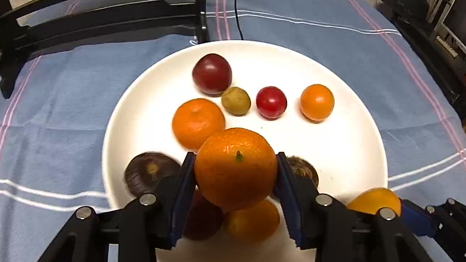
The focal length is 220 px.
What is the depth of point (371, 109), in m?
0.255
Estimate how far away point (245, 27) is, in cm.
34.3
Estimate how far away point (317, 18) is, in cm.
39.2
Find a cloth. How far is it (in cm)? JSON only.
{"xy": [72, 106], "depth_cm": 21.1}
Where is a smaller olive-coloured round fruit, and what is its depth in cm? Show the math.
Pixel: (237, 103)
Edge pixels: (225, 90), (247, 112)
Apparent span = √((247 - 225)² + (112 - 90)²) = 31 px
Real span ≈ 3.0 cm
Distance from the camera = focal length × real span / apparent span = 220 × 3.0 / 31 = 21.3 cm
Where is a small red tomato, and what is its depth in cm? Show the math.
Pixel: (270, 99)
Edge pixels: (259, 90), (282, 113)
Apparent span = √((282 - 259)² + (113 - 90)²) = 33 px
Real span ≈ 3.1 cm
Distance from the camera = focal length × real span / apparent span = 220 × 3.1 / 33 = 20.7 cm
